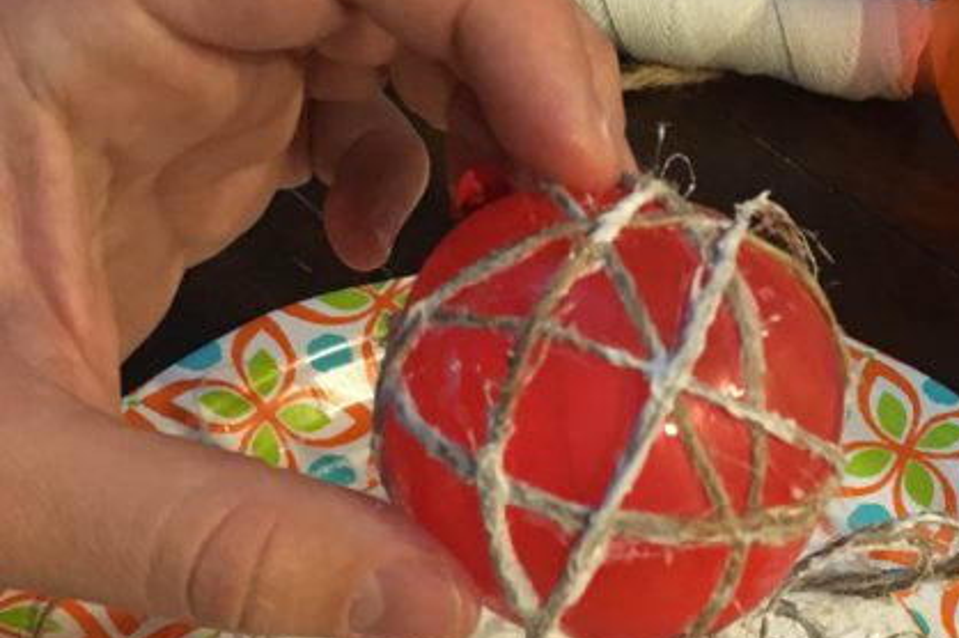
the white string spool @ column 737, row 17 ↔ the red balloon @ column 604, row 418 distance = 0.236 metres
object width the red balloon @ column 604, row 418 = 0.063 metres
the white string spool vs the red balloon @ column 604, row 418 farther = the white string spool
